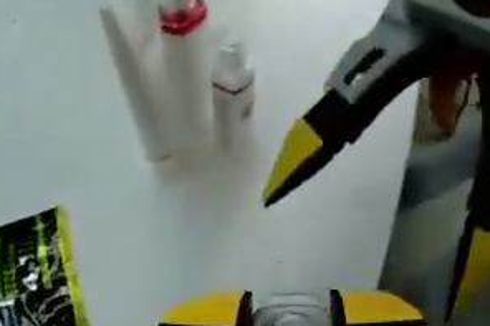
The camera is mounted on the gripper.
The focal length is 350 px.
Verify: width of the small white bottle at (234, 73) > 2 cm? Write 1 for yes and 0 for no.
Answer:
1
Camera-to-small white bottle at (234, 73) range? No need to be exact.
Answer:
~25 cm
